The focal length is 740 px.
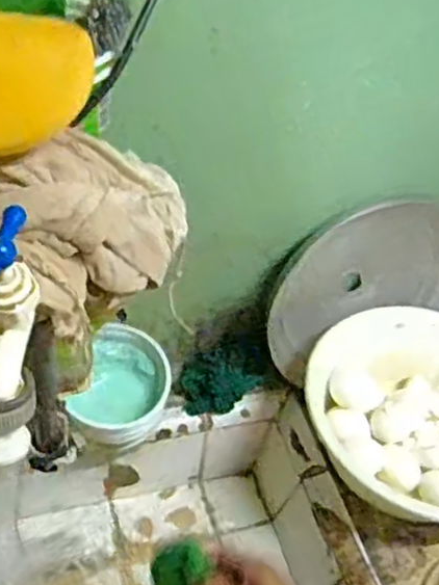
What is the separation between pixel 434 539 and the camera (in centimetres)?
73.8

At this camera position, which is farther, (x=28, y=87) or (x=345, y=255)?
(x=345, y=255)

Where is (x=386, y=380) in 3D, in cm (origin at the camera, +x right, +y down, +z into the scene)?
(18.6, 10.2, 84.4)

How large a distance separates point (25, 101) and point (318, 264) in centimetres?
45.3

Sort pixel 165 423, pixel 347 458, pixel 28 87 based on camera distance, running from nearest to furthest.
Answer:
pixel 28 87
pixel 347 458
pixel 165 423

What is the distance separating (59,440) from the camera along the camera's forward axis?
628mm

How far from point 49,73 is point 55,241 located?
9.3 cm

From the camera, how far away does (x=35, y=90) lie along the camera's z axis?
1.364 feet

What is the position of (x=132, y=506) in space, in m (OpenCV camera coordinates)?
(-0.100, 0.247, 0.828)

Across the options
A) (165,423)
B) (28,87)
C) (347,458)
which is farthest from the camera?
(165,423)

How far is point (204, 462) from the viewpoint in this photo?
862 mm

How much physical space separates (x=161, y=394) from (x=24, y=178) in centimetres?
35.4

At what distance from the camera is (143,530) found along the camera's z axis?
0.812m

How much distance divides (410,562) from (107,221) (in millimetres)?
485

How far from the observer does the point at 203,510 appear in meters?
0.834

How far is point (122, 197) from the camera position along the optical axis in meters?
0.450

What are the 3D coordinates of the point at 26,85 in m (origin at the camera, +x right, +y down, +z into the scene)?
(-0.108, -0.113, 0.415)

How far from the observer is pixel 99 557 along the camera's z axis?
0.783 meters

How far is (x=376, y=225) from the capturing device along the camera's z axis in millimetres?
799

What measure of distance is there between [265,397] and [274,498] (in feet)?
0.420

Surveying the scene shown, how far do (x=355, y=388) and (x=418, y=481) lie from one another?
4.47 inches

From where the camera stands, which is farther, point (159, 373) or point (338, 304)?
point (338, 304)

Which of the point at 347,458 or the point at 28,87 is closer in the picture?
the point at 28,87
